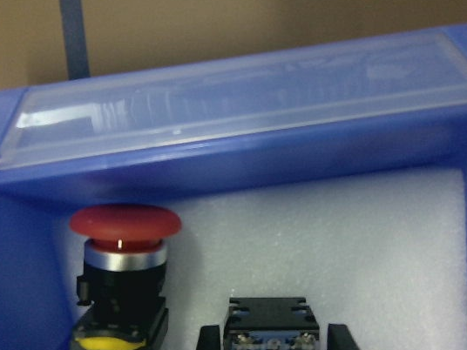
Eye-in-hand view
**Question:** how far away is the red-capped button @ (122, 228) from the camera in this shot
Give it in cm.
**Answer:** It's about 13.8cm away.

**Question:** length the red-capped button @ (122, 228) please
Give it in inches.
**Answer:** Around 1.5in long.

